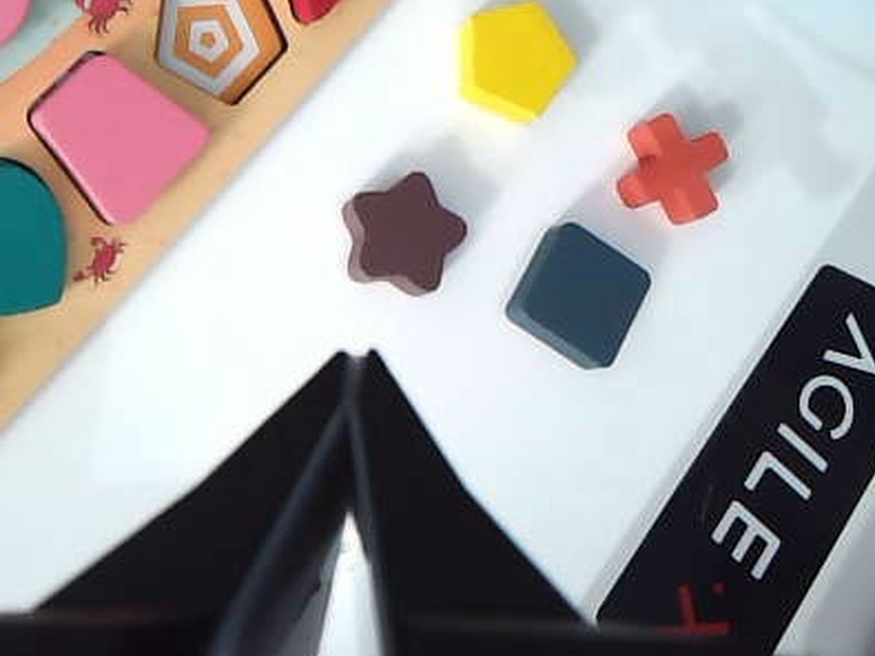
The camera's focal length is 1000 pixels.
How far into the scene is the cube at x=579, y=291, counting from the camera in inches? 11
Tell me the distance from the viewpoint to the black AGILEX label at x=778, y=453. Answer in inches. 14
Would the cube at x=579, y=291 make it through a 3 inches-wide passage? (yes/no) Yes
